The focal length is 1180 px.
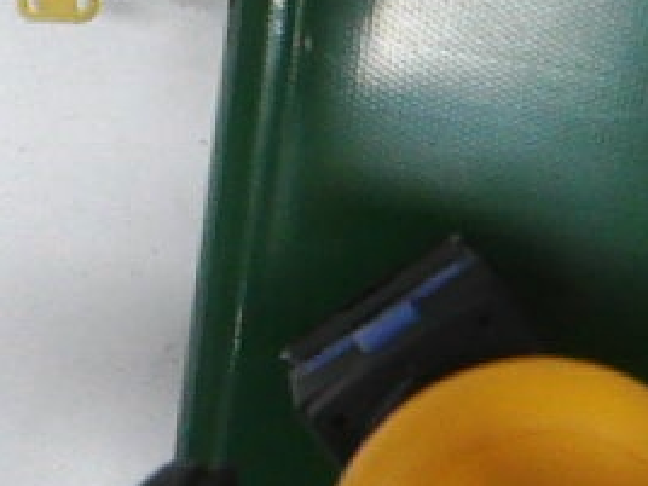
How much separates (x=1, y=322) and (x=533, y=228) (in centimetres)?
12.1

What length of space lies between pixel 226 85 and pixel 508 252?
1.87 inches

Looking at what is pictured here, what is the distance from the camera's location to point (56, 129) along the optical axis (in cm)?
24.0

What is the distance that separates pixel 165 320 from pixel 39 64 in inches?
2.17

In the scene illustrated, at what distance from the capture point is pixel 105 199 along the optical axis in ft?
0.796

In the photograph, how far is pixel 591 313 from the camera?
0.176 metres

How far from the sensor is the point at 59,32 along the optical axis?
236 mm

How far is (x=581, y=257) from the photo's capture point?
0.174 m

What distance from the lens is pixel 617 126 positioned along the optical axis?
6.67 inches

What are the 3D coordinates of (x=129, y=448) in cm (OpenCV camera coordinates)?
(-4.0, 4.3, 25.4)

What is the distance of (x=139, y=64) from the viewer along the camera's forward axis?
23.7cm

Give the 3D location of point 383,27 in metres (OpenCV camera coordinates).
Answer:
(0.008, -0.030, 0.166)

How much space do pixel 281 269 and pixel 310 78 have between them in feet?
0.091

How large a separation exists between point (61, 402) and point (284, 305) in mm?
92

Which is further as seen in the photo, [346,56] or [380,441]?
[346,56]

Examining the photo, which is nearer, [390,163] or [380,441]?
[380,441]

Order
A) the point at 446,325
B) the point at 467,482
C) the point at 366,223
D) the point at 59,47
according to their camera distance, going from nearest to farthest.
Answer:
the point at 467,482 < the point at 446,325 < the point at 366,223 < the point at 59,47

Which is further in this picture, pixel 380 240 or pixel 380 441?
pixel 380 240

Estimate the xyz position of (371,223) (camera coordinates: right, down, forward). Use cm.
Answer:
(0.7, -0.3, 17.3)

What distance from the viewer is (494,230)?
17.3 centimetres

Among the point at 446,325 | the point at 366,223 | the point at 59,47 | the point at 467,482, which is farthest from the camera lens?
the point at 59,47

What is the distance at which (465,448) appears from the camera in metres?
0.116
